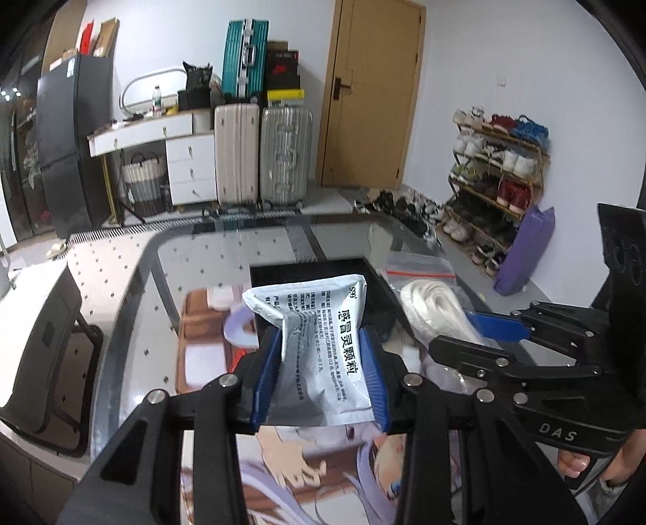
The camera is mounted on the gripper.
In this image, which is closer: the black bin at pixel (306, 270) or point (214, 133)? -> Comparing the black bin at pixel (306, 270) with point (214, 133), the nearer to the camera is the black bin at pixel (306, 270).
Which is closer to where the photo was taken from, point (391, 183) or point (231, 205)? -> Between point (391, 183) and point (231, 205), the lens is nearest to point (231, 205).
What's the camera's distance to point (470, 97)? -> Point (470, 97) has a depth from the camera of 1.35m.
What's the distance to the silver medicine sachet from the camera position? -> Measured from the camera, the silver medicine sachet is 0.12m away.
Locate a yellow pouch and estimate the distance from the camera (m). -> No yellow pouch in view, so I can't say.
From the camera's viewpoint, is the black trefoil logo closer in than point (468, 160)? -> I can't see the black trefoil logo here.
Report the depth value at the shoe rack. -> From where the picture was taken, the shoe rack is about 1.23m away.
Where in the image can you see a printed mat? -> (315, 476)
